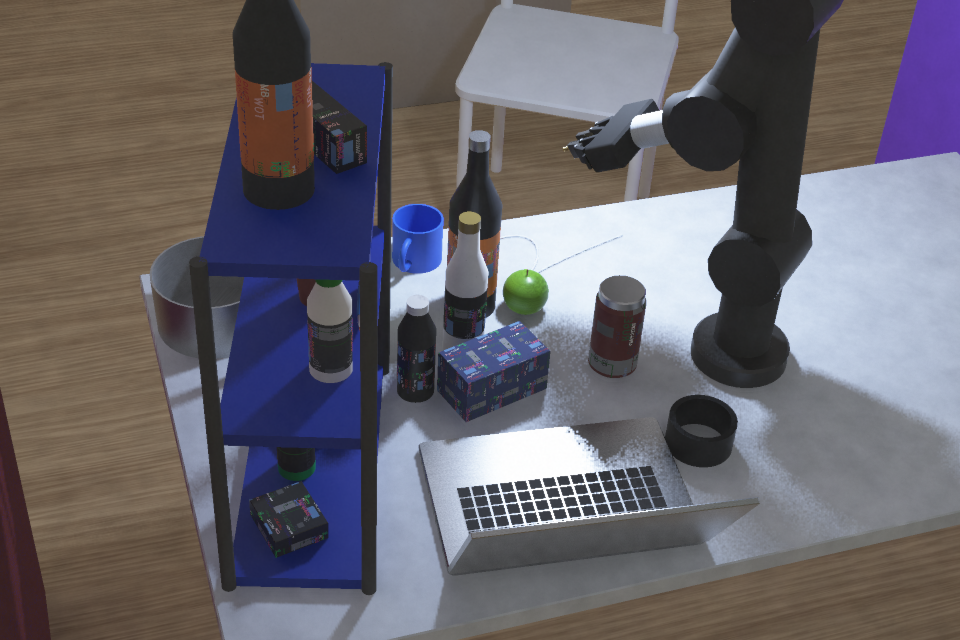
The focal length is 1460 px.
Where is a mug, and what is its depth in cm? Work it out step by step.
Location: (417, 238)
Opposite edges: (417, 204), (417, 273)
Apparent size = 273 - 204 = 69 px
Actual size ≈ 11.1 cm
Distance from the camera = focal length * actual size / apparent size = 1460 * 11.1 / 69 = 234.9 cm
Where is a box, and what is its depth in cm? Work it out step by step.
Location: (288, 519)
Opposite edges: (259, 530), (317, 508)
Apparent size = sqrt((317 - 259)^2 + (530 - 508)^2) = 62 px
Actual size ≈ 7.6 cm
Distance from the camera = focal length * actual size / apparent size = 1460 * 7.6 / 62 = 179.0 cm
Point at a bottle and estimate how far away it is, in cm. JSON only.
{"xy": [330, 331], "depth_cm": 163.1}
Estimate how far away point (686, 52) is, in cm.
422.4
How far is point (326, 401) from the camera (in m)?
1.66
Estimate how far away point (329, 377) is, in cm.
167.5
